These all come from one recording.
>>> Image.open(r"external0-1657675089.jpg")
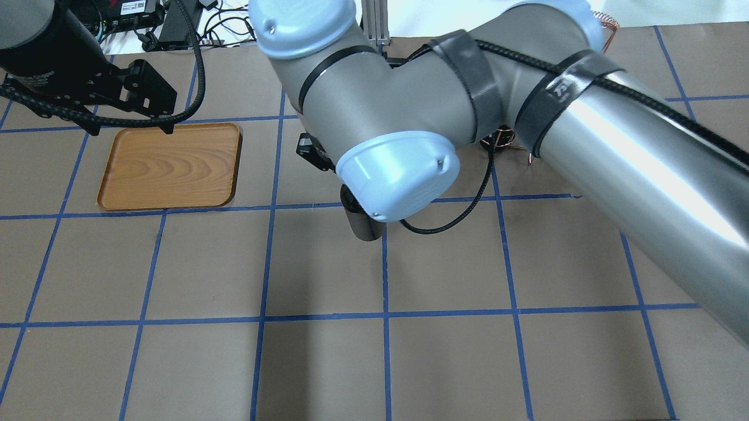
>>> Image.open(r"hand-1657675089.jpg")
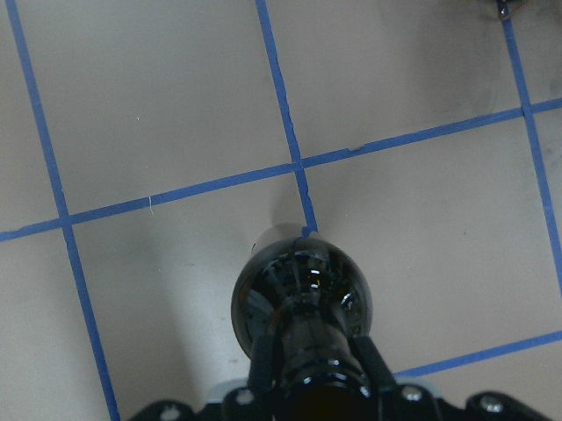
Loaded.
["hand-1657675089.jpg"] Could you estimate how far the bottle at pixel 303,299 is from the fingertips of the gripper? My estimate: 2.7 cm.
